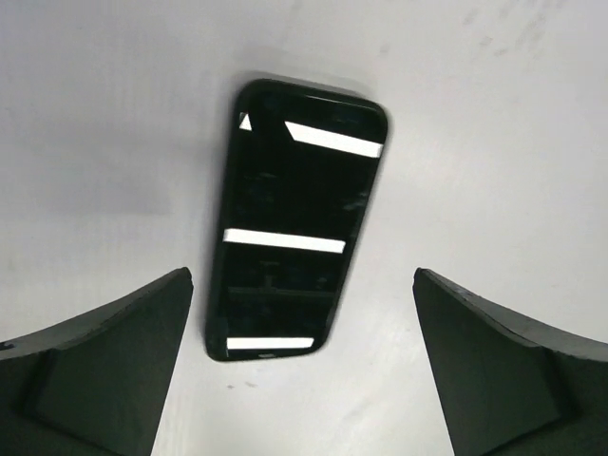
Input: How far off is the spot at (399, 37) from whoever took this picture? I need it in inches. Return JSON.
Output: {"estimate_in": 6.7}
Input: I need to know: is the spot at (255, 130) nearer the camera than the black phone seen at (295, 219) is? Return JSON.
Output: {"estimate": true}
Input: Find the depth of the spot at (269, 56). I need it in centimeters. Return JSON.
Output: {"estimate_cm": 15.4}
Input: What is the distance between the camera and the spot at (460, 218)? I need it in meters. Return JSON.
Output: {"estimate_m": 0.237}
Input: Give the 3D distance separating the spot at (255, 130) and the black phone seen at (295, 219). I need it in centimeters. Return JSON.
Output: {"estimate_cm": 4.9}
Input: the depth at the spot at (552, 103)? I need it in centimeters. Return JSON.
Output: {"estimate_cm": 21.9}
